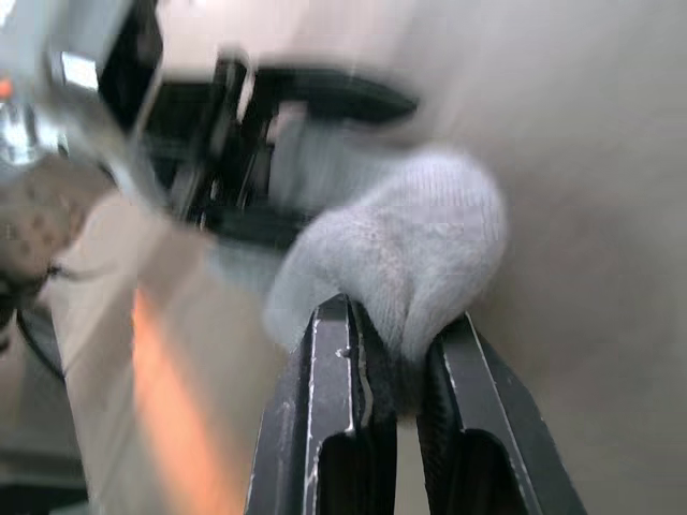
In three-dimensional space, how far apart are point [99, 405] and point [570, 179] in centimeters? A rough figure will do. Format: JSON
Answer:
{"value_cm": 30}
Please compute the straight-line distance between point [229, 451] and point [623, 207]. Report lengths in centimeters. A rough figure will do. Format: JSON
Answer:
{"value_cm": 17}
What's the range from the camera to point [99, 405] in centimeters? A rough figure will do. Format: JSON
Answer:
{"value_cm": 28}
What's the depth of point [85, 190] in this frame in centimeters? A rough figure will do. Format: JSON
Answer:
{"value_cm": 23}
